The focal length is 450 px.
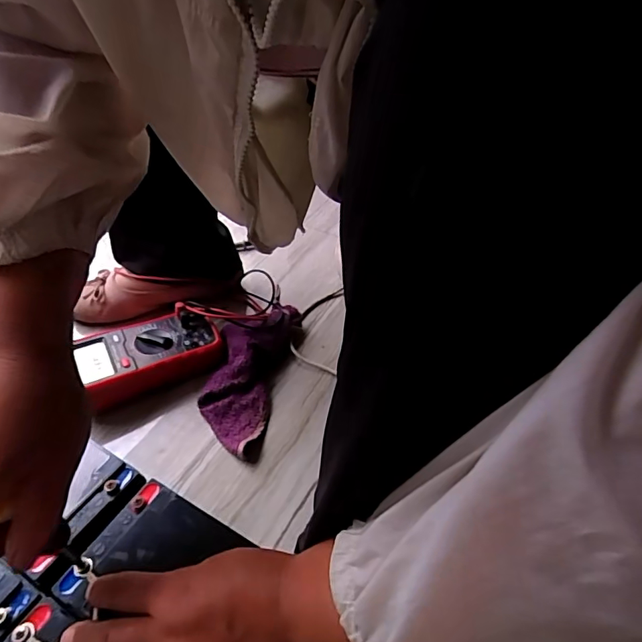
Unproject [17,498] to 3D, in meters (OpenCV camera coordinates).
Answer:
(-0.166, 0.097, 0.246)

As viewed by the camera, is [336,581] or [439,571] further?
[336,581]

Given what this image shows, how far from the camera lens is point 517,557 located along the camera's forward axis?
0.481 feet

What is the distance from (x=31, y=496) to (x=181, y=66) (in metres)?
0.254

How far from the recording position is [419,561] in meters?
0.172

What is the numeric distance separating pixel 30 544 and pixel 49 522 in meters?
0.014

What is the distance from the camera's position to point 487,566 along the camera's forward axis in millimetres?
154

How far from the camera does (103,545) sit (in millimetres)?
336

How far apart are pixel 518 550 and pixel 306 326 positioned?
51.5 centimetres

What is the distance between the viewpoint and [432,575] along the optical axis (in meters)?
0.165

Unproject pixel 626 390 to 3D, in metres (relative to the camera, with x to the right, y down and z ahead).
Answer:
(0.083, 0.019, 0.123)

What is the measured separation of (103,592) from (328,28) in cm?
33.6

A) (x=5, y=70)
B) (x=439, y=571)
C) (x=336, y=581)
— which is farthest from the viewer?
(x=5, y=70)

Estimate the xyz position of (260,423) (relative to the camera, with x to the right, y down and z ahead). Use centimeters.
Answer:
(-7.0, 11.9, 52.3)

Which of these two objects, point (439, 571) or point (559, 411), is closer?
point (559, 411)

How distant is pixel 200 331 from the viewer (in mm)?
576

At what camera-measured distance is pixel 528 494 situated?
13.6 centimetres

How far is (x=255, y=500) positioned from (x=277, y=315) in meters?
0.239

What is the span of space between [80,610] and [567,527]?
325mm

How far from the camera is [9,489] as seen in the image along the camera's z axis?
0.243m

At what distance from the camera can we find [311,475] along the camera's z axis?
0.482 m

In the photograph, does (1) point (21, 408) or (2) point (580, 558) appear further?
(1) point (21, 408)

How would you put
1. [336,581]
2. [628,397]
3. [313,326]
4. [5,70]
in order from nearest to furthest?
[628,397] < [336,581] < [5,70] < [313,326]
